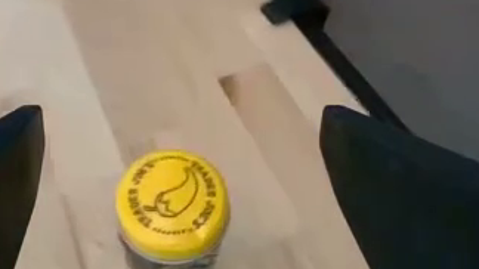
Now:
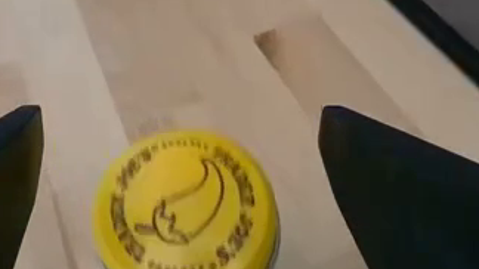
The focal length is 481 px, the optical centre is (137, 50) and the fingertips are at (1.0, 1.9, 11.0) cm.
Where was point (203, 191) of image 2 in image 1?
[185, 187]
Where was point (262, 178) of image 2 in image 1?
[221, 181]
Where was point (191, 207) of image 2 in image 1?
[178, 196]
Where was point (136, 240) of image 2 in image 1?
[145, 214]
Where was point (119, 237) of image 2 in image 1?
[133, 213]
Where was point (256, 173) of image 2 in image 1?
[217, 178]
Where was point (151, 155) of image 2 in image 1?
[153, 165]
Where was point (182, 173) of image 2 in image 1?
[172, 176]
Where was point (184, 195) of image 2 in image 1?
[174, 189]
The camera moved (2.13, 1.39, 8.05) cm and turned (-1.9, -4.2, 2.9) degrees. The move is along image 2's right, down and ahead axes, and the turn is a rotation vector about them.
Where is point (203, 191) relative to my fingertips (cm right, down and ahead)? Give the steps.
Match in image 1: (185, 187)
Lens distortion: small
Corrected for the turn = (185, 187) rotated by (1.9, 4.2, -2.9) degrees = (227, 168)
Shift in x = 227 − 203 = 24 px
Pixels from centre = 227 − 137 = 90 px
Depth = (focal length × move right − pixels from centre × move ahead) ÷ shift = (481 × 2.13 − 90 × 8.05) ÷ 24 = (1024.53 − 724.5) ÷ 24 = 300.03 ÷ 24 = 12.5 cm
Right of the camera = (x − centre x) × depth ÷ focal length = (203 − 137) × 12.5 ÷ 481 = 1.7 cm
Down from the camera = (y − centre y) × depth ÷ focal length = (191 − 50) × 12.5 ÷ 481 = 3.7 cm
From the fingertips = (right, down, depth) − fingertips = (1.7, 3.7, 12.5) − (1.0, 1.9, 11.0) = (0.7, 1.8, 1.5) cm
Would the fingertips close on that exact spot? no
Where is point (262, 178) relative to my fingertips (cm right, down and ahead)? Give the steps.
Match in image 1: (221, 181)
Lens distortion: small
Corrected for the turn = (221, 181) rotated by (1.9, 4.2, -2.9) degrees = (263, 161)
Shift in y = 161 − 178 = -17 px
Pixels from centre = 161 − 50 = 111 px
Depth = (focal length × move down − pixels from centre × move ahead) ÷ shift = (481 × 1.39 − 111 × 8.05) ÷ (-17) = (668.59 − 893.55) ÷ (-17) = -224.96 ÷ (-17) = 13.2 cm
Right of the camera = (x − centre x) × depth ÷ focal length = (262 − 137) × 13.2 ÷ 481 = 3.4 cm
Down from the camera = (y − centre y) × depth ÷ focal length = (178 − 50) × 13.2 ÷ 481 = 3.5 cm
From the fingertips = (right, down, depth) − fingertips = (3.4, 3.5, 13.2) − (1.0, 1.9, 11.0) = (2.4, 1.6, 2.2) cm
Would the fingertips close on that exact spot? no
